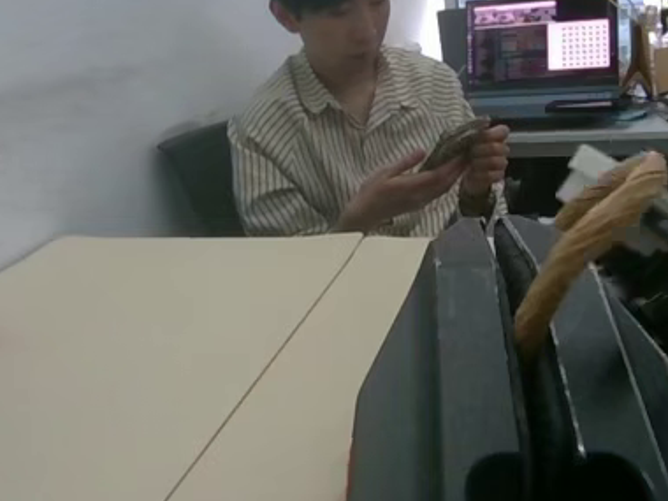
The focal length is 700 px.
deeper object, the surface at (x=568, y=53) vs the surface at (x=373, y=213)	the surface at (x=568, y=53)
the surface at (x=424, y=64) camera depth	110.9 cm
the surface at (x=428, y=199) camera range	93.2 cm
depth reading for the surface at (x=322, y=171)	101.9 cm
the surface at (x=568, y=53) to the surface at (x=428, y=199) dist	58.6 cm
